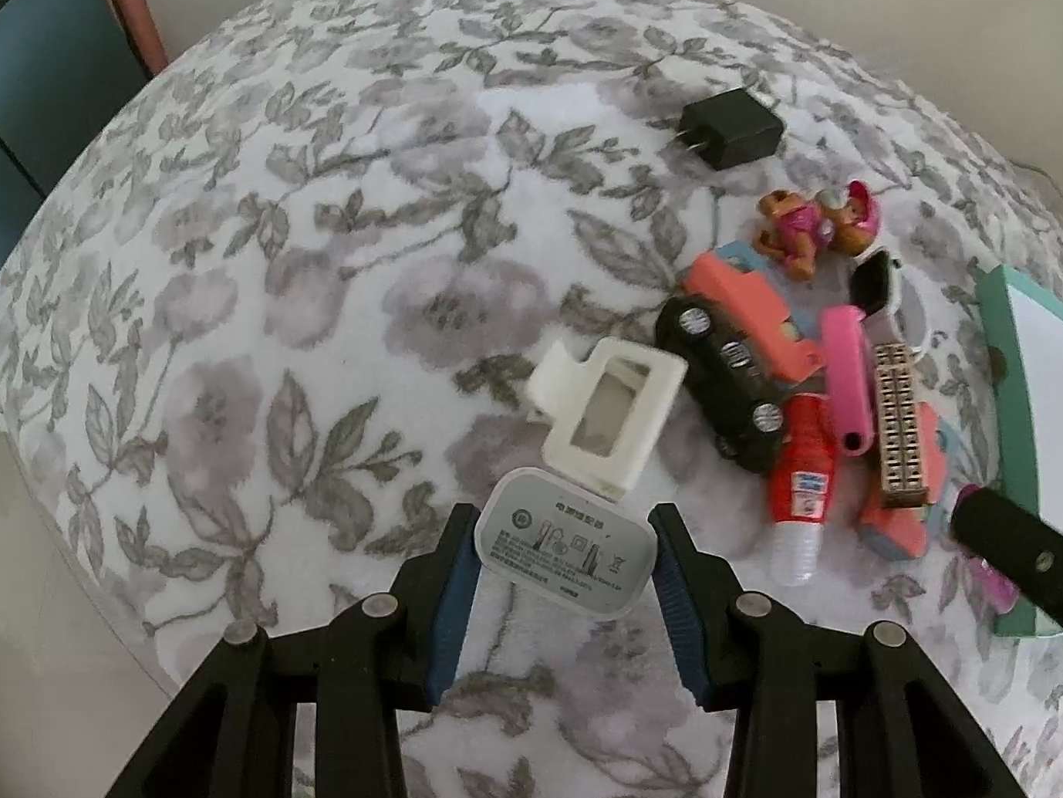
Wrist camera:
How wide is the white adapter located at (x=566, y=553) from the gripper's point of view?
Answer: 1.0 in
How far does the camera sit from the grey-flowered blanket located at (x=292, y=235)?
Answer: 8.4 in
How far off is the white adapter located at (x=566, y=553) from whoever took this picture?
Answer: 4.1 in
